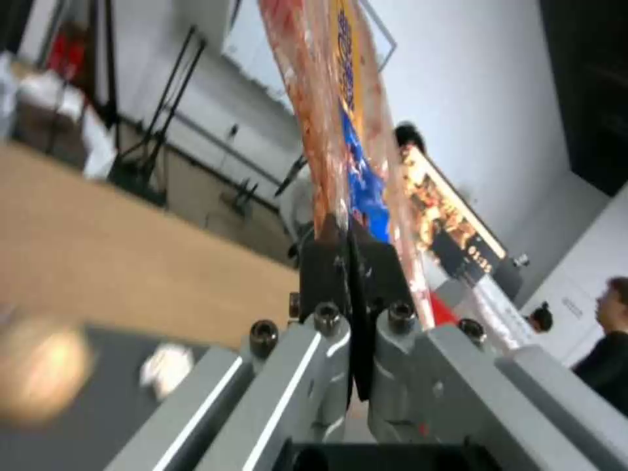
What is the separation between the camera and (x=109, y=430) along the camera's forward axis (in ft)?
1.077

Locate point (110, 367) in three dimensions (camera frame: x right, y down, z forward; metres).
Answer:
(-0.239, 0.115, 0.372)

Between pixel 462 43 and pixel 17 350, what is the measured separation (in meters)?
3.646

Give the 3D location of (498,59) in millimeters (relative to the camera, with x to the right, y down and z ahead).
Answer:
(1943, -1399, 3341)

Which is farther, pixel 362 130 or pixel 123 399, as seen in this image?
pixel 123 399

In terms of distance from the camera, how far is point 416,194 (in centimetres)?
151.0

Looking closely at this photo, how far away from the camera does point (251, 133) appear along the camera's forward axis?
3.172 metres

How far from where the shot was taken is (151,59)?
253.2cm

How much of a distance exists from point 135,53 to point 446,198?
7.941 feet

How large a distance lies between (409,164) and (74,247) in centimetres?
135.7

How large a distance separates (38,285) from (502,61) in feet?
13.272

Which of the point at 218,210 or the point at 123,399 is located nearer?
the point at 123,399

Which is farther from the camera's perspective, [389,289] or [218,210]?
[218,210]

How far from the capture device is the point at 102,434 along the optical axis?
322mm

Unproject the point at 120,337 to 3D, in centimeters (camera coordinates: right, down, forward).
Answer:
(-24.9, 9.6, 40.7)

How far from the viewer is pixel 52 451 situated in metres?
0.288

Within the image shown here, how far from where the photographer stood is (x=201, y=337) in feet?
1.638

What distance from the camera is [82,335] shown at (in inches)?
14.81

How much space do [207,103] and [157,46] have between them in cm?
49.9

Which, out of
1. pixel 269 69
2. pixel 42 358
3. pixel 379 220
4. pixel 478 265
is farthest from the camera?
pixel 269 69

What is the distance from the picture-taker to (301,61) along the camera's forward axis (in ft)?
0.470

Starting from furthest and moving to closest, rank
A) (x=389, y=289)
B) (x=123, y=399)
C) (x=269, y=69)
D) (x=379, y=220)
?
1. (x=269, y=69)
2. (x=123, y=399)
3. (x=379, y=220)
4. (x=389, y=289)

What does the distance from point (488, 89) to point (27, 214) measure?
13.092ft
